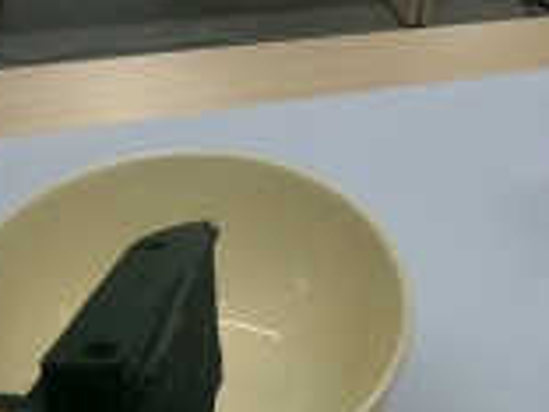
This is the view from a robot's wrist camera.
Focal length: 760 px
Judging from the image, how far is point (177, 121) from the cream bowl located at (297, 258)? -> roughly 0.157 m
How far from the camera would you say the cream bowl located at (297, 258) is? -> Around 0.251 m.
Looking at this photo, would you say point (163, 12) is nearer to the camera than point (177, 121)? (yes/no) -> No
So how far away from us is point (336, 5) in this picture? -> 1.957 m or so.
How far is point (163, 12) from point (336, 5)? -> Straight line: 0.432 m.
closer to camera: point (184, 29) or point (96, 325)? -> Point (96, 325), I think.
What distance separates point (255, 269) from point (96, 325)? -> The distance is about 0.185 m.
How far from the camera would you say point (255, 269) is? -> Close to 0.260 m.
